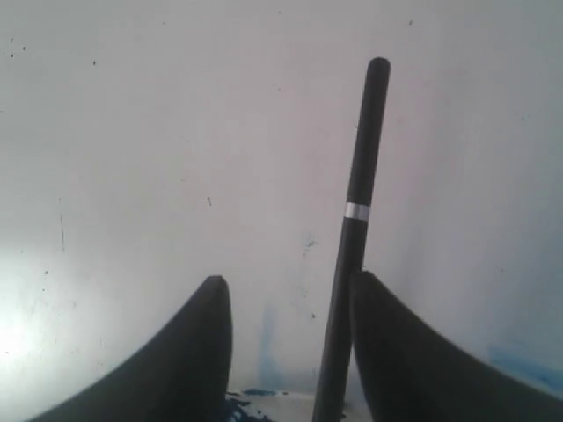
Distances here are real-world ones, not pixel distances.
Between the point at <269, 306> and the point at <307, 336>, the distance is 1.0 in.
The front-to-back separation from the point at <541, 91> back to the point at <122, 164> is 5.0 in.
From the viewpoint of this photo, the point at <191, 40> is 10.8 in away.
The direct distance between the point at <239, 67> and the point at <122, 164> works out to 4.3 in.
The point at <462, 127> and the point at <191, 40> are 6.9 in apart.
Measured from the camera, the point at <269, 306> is 8.8 in away.
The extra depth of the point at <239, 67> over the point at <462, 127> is 2.7 in.
